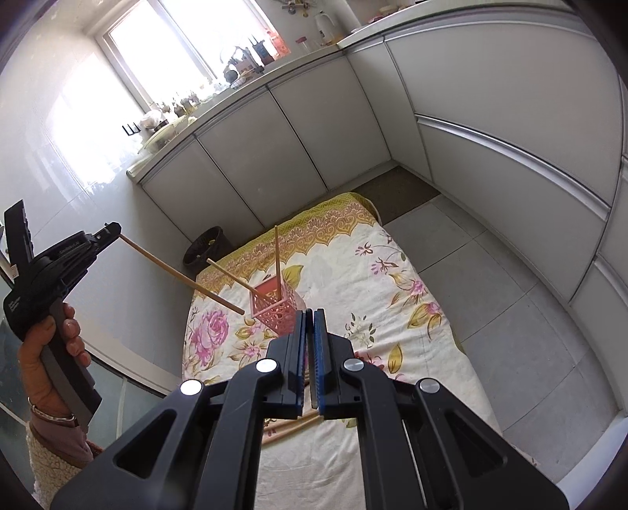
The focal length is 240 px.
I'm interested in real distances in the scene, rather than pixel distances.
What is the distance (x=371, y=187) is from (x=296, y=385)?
1.315 meters

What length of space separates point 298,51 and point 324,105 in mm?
656

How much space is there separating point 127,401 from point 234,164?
1.061m

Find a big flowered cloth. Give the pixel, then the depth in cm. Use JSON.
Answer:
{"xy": [353, 283], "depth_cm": 49.2}

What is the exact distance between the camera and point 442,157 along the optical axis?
717 mm

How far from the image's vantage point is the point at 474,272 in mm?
670

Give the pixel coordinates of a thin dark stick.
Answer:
[313, 386]

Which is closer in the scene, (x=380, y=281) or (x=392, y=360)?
(x=392, y=360)

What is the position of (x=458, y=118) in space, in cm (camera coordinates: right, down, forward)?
(42.1, -40.0, 50.4)

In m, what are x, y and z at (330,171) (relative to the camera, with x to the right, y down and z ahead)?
(0.108, -0.458, 1.202)

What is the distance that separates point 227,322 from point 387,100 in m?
1.022

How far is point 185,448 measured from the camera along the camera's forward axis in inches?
1.51

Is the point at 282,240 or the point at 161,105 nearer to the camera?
the point at 282,240

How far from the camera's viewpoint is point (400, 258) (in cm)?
47.8

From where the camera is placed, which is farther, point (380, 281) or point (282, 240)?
point (282, 240)

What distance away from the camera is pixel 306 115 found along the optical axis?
3.255ft

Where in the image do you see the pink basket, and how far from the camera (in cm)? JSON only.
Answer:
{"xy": [274, 308], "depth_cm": 42.7}

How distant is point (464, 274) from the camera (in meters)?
0.687

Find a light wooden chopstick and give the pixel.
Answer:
[184,274]

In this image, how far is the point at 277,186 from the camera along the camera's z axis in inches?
46.93

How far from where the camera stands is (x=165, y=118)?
1.261 meters
